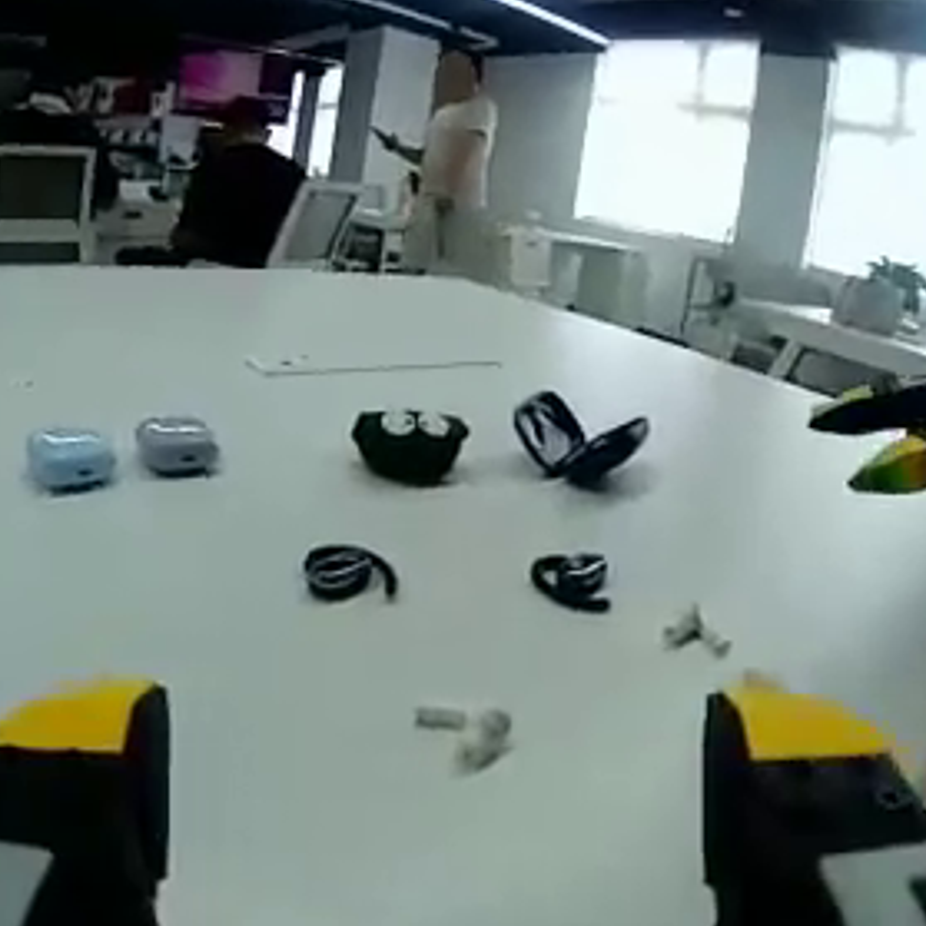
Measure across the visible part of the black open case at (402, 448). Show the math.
Real size ≈ 6.6 cm
Endpoints: (360, 448), (463, 448)
Apparent size = 463 - 360 = 103 px
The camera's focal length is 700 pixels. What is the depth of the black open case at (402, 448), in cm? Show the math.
Distance = focal length * real size / apparent size = 700 * 6.6 / 103 = 44.9 cm
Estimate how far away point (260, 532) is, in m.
0.347
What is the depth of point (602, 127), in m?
5.571
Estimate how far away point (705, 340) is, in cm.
443.6
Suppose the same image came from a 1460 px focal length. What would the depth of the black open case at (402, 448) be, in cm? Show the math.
Distance = focal length * real size / apparent size = 1460 * 6.6 / 103 = 93.6 cm
